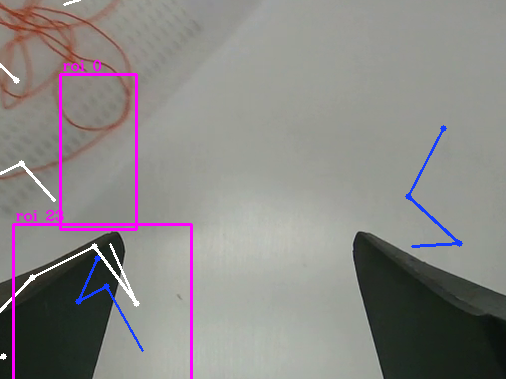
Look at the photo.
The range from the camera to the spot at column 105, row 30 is 0.368 m.
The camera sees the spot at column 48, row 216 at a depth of 0.363 m.
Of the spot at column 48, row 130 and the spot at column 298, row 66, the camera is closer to the spot at column 48, row 130.
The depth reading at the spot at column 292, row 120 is 0.423 m.
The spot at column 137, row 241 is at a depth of 0.383 m.
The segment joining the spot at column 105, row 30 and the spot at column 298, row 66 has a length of 0.198 m.
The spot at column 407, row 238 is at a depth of 0.457 m.
